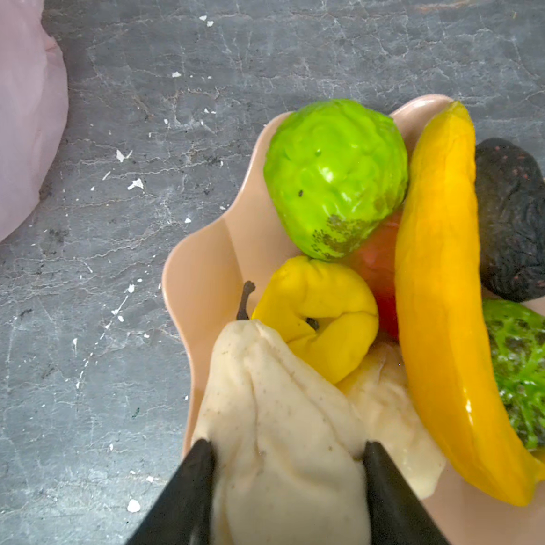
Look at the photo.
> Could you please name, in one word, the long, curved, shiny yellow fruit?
Banana
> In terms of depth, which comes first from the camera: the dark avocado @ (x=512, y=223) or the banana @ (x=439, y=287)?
The banana.
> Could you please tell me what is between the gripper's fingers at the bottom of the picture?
A cream-coloured, pear-shaped object
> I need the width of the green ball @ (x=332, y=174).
0.067m.
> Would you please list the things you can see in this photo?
A pinkish tray holds a banana, a dark avocado-like item, a cream pear-shaped item, a yellow pepper-like item, two bumpy green items, something red and another pale item, with a pale pink item to the side and black gripper fingers in view.
